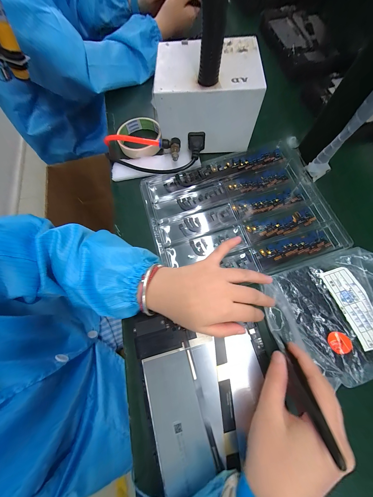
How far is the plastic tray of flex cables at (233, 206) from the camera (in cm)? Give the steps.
Edges: (156, 246), (321, 194)
True size: about 28.6 cm
Apparent size = sqrt((321 - 156)^2 + (246 - 194)^2) = 173 px
Focal length: about 180 px
Distance from the camera = focal length * true size / apparent size = 180 * 28.6 / 173 = 29.8 cm
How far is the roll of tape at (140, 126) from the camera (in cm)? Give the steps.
Edges: (116, 133), (161, 133)
True size: about 8.5 cm
Apparent size = 161 - 116 = 45 px
Distance from the camera = focal length * true size / apparent size = 180 * 8.5 / 45 = 34.0 cm
